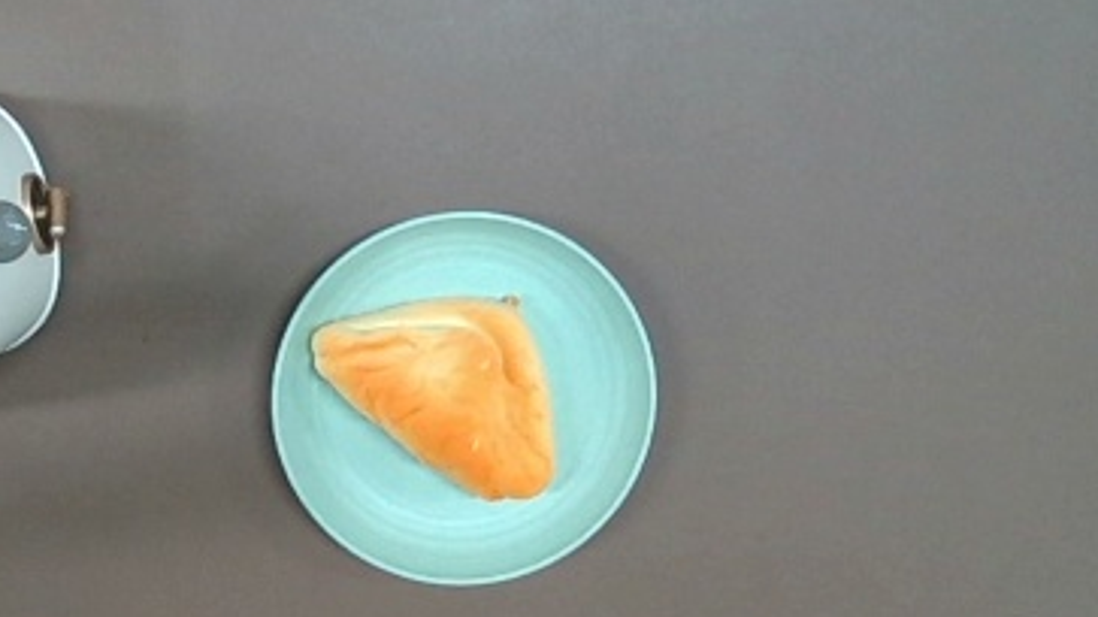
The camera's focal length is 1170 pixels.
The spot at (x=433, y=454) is 3.3 centimeters above the table.
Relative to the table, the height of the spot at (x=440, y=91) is 0.0 centimeters.
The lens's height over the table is 60.9 centimeters.
